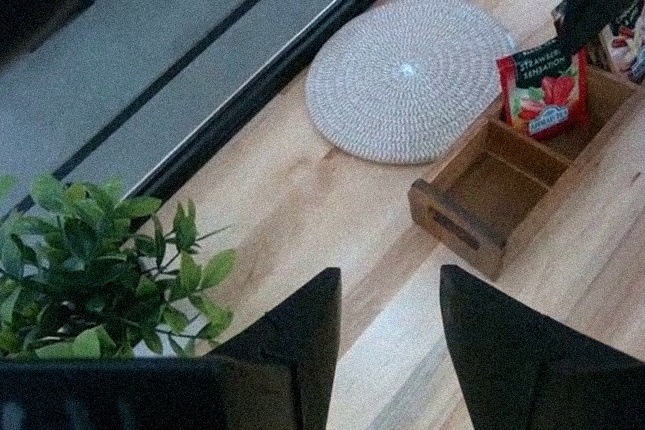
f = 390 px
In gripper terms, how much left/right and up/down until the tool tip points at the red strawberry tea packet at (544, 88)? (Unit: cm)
12.3 centimetres to the right / 4.9 centimetres up

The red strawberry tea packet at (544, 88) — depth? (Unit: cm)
27.6 centimetres

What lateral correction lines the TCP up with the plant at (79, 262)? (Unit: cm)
16.1 centimetres to the left

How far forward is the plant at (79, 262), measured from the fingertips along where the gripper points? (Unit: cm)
9.1 centimetres

